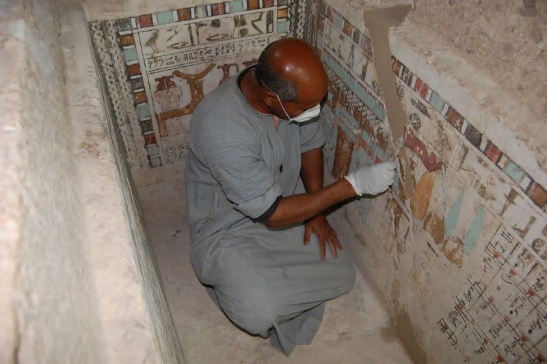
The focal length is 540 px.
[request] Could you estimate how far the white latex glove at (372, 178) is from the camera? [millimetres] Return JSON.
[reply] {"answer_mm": 1442}
